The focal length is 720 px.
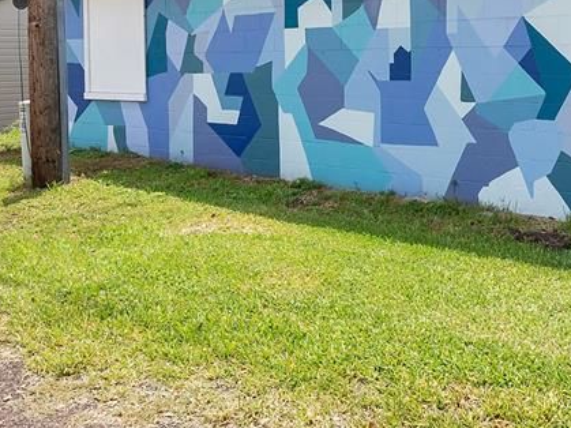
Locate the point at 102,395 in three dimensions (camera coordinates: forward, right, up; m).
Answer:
(3.31, -0.72, -0.74)

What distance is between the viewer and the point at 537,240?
16.3 feet

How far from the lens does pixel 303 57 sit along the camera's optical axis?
7.39m

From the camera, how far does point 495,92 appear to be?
5787 millimetres

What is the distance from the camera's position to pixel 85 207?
22.3 feet

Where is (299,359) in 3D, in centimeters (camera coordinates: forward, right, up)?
(335, 8, -63)

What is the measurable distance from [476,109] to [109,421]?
4008mm

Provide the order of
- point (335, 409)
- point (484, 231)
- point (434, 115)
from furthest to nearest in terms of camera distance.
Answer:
point (434, 115) > point (484, 231) > point (335, 409)

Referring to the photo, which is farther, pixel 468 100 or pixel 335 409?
pixel 468 100

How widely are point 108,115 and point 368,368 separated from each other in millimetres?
7715

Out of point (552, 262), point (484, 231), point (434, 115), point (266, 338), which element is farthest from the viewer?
point (434, 115)

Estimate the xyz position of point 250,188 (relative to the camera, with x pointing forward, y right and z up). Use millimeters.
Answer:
(7380, -311, 266)

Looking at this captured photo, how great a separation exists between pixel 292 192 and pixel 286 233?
158cm

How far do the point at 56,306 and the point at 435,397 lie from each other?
2356mm

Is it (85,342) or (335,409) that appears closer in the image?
(335,409)

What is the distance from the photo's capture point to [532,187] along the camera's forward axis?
5667 mm

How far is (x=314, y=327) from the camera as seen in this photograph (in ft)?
12.0

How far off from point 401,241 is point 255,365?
80.8 inches

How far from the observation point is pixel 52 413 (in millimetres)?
3219

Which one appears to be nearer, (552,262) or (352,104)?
(552,262)

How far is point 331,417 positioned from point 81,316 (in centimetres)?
183

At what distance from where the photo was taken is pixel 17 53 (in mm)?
14505

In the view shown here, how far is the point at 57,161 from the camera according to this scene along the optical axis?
7.81 m
